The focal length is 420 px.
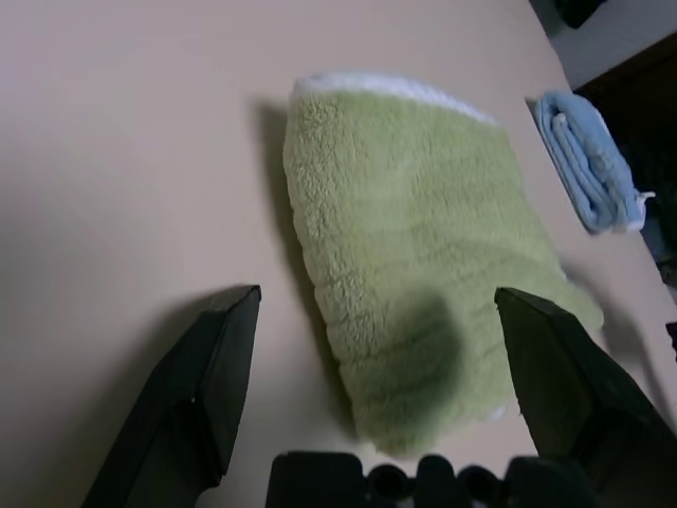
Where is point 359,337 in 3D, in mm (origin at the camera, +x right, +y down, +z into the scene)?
(7, 26, 133)

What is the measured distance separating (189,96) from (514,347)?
0.417ft

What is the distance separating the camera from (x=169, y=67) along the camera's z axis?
137 millimetres

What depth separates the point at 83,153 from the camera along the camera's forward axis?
10.7 centimetres

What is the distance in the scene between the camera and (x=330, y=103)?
0.455ft

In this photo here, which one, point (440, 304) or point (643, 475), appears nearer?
point (643, 475)

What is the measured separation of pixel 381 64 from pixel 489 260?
0.15m

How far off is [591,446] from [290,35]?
19.4cm

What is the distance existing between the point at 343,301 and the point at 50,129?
0.09m

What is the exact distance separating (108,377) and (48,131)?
0.205ft

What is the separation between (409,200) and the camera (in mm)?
150

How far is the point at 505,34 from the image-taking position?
20.92 inches

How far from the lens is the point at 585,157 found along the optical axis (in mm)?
448

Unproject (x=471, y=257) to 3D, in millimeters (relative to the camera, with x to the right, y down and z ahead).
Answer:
(50, 0, 158)

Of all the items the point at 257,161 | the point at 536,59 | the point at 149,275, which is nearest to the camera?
the point at 149,275

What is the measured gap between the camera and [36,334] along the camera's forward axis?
0.288ft

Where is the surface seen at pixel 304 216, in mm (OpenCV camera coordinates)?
(-11, -13, 136)

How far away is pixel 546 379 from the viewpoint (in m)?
0.09

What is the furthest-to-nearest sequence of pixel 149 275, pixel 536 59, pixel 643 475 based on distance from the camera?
pixel 536 59, pixel 149 275, pixel 643 475

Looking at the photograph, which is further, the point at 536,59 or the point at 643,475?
the point at 536,59

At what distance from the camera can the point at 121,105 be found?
0.12m

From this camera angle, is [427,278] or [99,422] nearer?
[99,422]

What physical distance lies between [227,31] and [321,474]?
0.16 metres
